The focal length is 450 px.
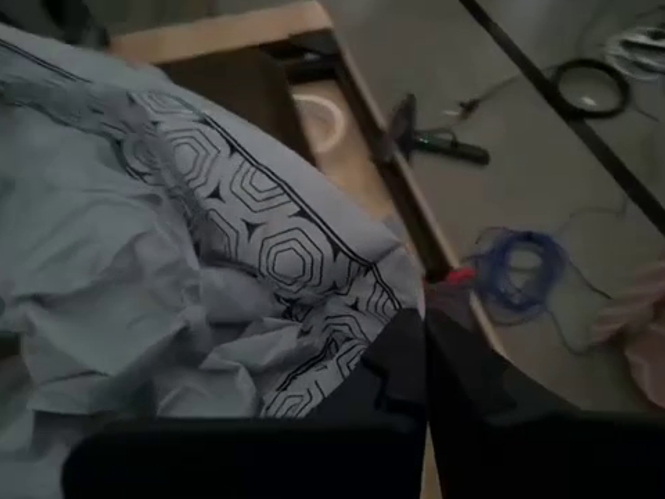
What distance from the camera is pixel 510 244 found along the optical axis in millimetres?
1266

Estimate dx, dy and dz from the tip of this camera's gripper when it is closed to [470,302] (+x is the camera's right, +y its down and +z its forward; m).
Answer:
(0.093, 0.025, 0.252)

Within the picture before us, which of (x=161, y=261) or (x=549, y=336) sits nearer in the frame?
(x=161, y=261)

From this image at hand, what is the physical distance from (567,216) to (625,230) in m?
0.173

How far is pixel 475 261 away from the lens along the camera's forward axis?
1244 millimetres

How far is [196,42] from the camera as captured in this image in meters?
0.632

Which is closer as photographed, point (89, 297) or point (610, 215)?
point (89, 297)

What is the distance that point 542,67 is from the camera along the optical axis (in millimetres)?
1702

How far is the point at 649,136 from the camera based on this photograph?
1471 millimetres

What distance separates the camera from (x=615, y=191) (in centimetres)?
134.8

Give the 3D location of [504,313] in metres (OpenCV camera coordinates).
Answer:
(0.458, 0.171, 1.151)

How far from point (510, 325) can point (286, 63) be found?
87.7 centimetres

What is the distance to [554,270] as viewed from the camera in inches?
47.55

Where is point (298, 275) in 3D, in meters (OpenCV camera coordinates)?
(-0.010, 0.008, 0.137)

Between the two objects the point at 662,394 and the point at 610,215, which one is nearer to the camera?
the point at 662,394

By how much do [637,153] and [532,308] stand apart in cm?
75.2

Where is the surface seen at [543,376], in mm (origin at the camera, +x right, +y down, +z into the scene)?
(519, 312, 1053)

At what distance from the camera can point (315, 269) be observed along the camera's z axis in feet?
0.439

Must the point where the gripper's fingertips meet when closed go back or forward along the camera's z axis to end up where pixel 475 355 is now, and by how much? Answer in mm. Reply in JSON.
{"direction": "back", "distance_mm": 31}

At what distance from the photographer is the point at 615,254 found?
1225 millimetres

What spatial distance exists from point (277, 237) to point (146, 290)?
0.049m

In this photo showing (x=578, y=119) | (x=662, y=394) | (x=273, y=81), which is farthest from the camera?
(x=578, y=119)

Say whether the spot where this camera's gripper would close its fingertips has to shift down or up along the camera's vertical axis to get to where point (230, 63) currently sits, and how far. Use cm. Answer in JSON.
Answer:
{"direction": "up", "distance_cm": 11.3}

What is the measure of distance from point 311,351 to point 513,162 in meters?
1.479

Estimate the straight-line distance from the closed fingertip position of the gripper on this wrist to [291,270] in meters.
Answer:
0.046

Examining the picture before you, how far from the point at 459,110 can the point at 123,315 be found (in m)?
1.631

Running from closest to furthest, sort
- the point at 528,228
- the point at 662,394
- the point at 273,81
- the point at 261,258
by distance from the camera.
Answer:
the point at 261,258 → the point at 273,81 → the point at 662,394 → the point at 528,228
